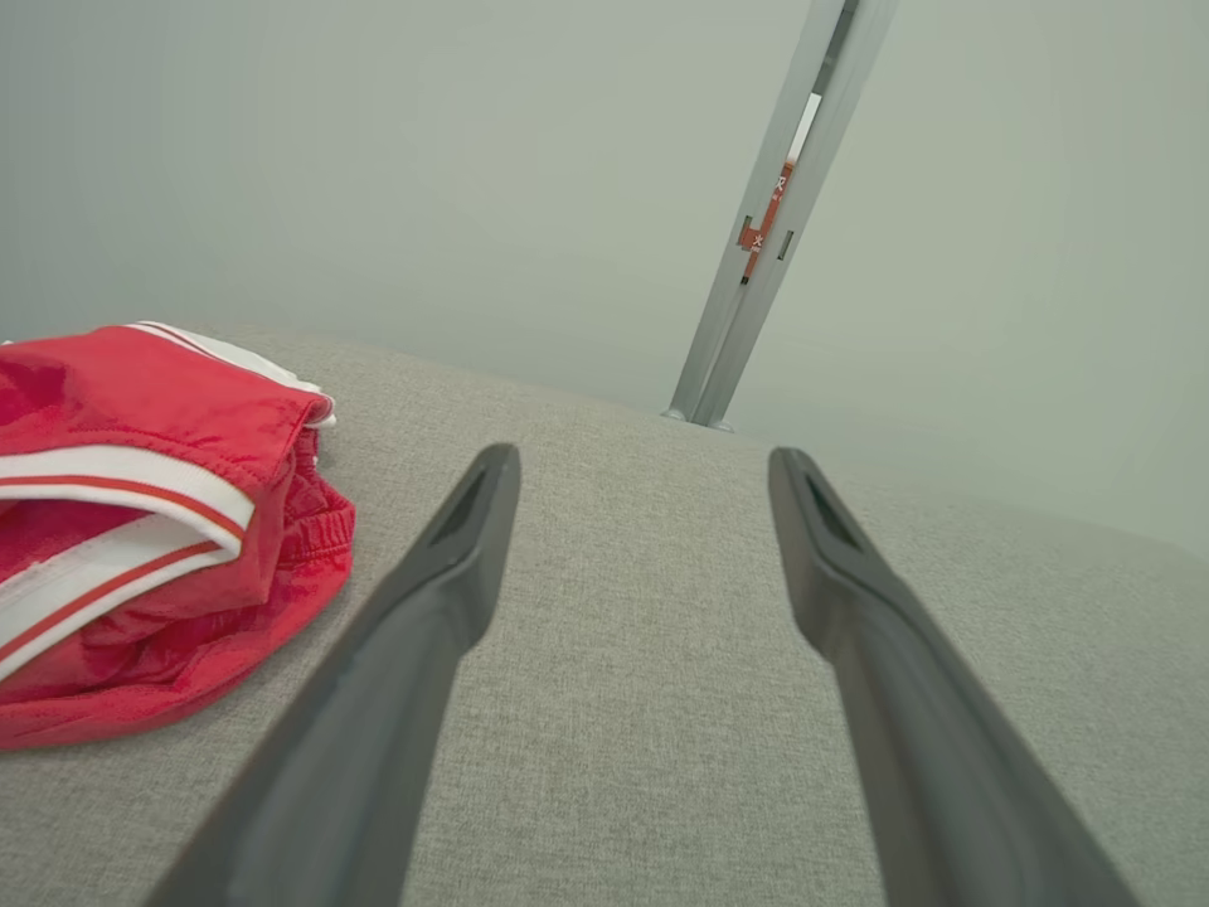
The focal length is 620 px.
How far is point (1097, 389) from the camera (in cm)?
82.9
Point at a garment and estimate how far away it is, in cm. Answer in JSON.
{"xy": [66, 529], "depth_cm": 17.7}
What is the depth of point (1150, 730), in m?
0.33
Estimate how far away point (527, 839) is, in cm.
20.4
